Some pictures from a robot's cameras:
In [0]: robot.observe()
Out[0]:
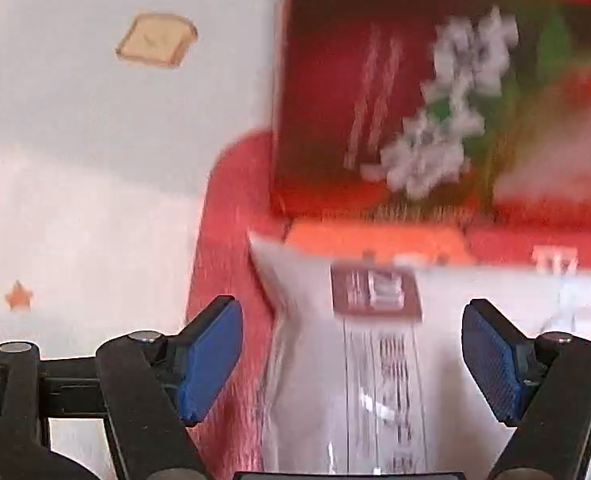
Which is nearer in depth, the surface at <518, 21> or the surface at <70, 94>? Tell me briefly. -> The surface at <518, 21> sits closer.
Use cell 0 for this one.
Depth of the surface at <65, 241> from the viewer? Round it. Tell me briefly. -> Its depth is about 9 inches.
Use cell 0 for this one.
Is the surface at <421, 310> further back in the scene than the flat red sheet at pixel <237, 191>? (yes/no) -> no
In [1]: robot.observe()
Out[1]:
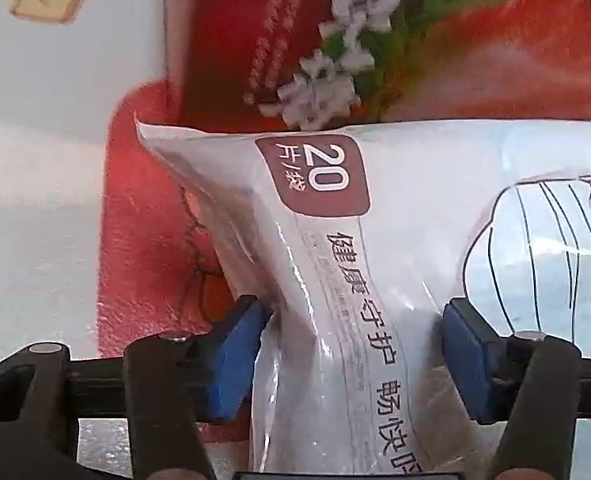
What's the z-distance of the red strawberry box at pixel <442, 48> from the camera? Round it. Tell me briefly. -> 9 inches, roughly.
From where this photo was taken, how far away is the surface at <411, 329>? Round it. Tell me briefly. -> It's roughly 6 inches from the lens.
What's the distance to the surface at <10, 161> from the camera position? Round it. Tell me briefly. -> Approximately 9 inches.
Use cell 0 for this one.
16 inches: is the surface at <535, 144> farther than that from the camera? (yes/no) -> no
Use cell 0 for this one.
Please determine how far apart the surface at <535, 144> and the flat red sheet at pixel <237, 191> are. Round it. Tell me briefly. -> approx 5 inches
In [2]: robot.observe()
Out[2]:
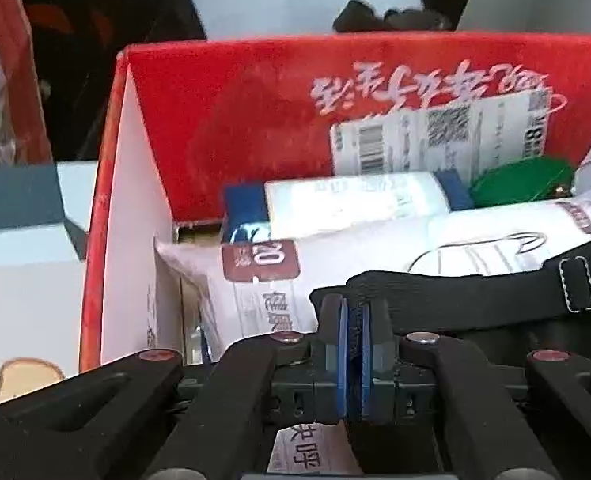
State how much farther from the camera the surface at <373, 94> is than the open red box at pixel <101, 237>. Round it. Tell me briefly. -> I'd say 4 inches.
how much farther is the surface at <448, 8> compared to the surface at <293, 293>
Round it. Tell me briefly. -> Roughly 23 inches.
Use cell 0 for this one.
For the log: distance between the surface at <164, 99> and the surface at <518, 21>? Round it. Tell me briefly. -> About 7 inches.
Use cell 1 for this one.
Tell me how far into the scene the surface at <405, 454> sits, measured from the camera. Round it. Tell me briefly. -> I'd estimate 6 inches.
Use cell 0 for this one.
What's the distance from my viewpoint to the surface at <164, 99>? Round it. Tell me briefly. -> It's 11 inches away.
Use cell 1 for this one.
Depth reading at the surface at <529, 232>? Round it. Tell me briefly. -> Depth: 7 inches.
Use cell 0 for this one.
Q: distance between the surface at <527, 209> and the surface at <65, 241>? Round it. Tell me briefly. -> ~8 inches
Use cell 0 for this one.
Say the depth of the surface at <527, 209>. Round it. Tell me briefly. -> 10 inches from the camera.
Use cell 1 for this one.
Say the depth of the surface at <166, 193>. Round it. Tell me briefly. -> Maybe 10 inches.
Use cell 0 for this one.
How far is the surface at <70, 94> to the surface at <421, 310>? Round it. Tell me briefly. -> About 8 inches.
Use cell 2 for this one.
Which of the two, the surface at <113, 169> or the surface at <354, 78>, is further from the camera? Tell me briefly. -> I'd go with the surface at <354, 78>.
